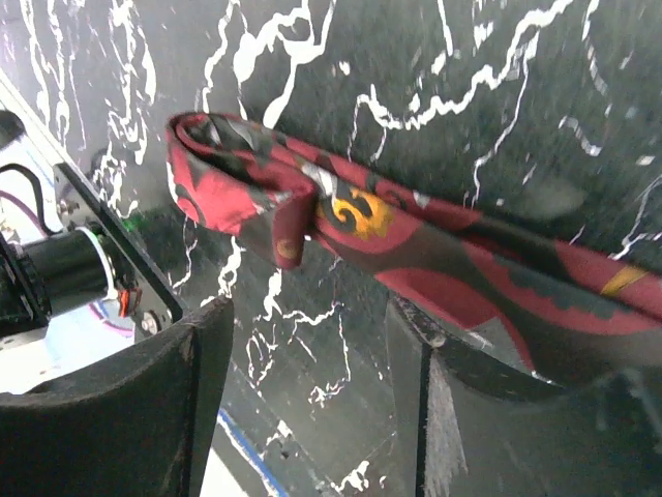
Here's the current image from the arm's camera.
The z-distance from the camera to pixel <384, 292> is 0.188 m.
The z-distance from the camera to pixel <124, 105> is 0.287 m.
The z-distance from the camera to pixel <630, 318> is 0.117 m.
